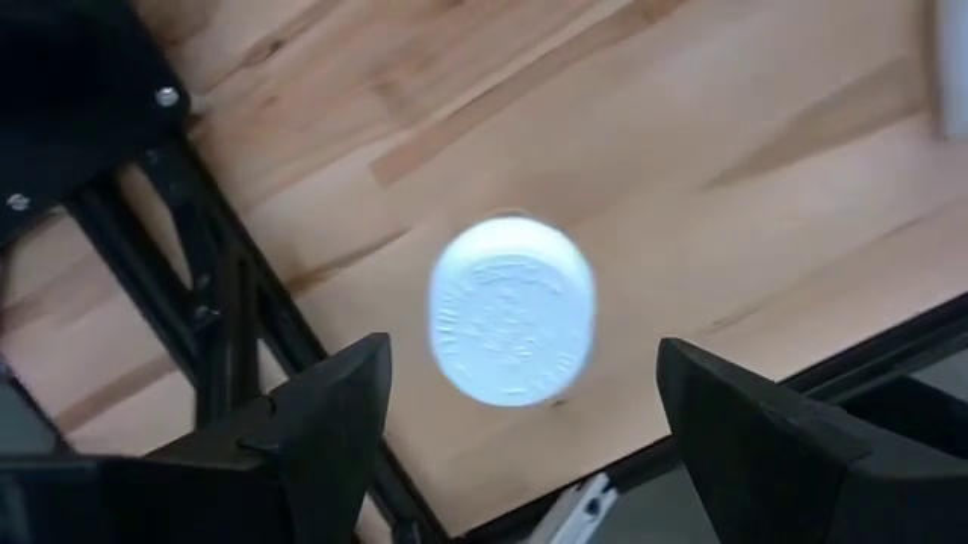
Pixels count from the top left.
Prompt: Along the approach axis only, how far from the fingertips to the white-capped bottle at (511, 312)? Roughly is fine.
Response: About 42 mm

